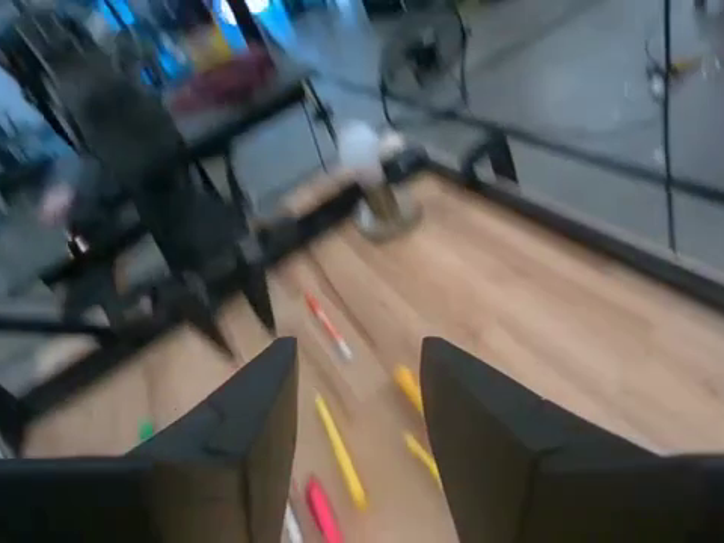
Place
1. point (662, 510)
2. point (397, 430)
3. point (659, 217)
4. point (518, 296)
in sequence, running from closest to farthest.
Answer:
point (662, 510) → point (397, 430) → point (518, 296) → point (659, 217)

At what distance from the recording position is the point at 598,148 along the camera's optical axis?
6.961 ft

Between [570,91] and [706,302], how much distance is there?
7.959 feet

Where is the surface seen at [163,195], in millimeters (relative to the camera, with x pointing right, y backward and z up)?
(-162, -386, 62)

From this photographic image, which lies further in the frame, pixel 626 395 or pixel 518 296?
pixel 518 296

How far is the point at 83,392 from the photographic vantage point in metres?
0.688

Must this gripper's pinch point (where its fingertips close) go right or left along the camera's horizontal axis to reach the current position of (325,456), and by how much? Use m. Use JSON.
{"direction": "left", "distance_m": 0.037}

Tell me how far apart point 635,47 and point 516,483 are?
3133 mm

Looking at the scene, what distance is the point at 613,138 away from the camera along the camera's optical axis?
214.4 cm

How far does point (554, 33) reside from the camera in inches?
123.33

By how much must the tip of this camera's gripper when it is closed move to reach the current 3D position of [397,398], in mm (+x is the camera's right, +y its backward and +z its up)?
(33, -380, -107)

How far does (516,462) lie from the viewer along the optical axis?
0.068 meters

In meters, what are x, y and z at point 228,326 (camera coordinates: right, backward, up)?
(-0.191, -0.681, -0.078)

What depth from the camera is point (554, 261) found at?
0.555 metres

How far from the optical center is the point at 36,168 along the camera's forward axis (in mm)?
3658

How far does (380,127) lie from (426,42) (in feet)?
1.774

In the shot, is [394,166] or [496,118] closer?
[394,166]

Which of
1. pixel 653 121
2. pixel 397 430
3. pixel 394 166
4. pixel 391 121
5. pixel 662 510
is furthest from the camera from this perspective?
pixel 391 121

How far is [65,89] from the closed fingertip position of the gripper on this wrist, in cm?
40.6

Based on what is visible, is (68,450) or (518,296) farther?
(68,450)

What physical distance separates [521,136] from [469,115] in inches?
17.60

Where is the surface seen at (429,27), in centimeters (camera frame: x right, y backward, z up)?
(35.9, -271.0, 132.8)

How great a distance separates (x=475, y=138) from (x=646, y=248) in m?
2.178

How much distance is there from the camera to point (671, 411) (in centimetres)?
39.6

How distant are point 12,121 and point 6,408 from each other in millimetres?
4421

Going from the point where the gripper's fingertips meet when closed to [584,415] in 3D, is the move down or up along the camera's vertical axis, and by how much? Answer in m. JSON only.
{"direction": "down", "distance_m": 0.099}

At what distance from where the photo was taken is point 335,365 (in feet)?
1.812
